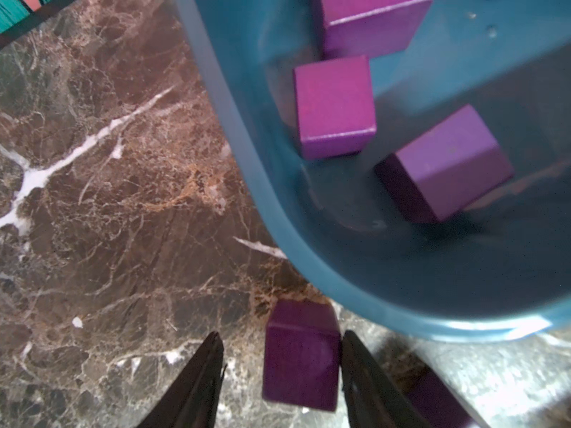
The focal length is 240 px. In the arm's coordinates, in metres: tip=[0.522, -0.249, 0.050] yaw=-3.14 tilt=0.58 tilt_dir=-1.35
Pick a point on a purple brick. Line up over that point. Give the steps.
Purple brick: pixel (303, 336)
Spot straight below the gripper: (280, 343)
Error right in the image ≈ 0.009 m
Error up in the image ≈ 0.006 m
Image right, in the arm's axes = (cos(yaw), sin(yaw)) = (cos(-3.14), sin(-3.14)) = (-1.000, -0.002)
Image up, in the arm's axes = (-sin(yaw), cos(yaw)) = (0.002, -1.000)
Move = error right · image right + error up · image up = 0.009 · (-1.000, -0.002) + 0.006 · (0.002, -1.000) = (-0.009, -0.006) m
Goal = tip + move = (0.522, -0.249) + (-0.009, -0.006) = (0.513, -0.255) m
Length of the move = √((-0.009)² + (-0.006)²) = 0.011 m
Lined up to begin with (within 0.02 m)? 0.011 < 0.02, so yes
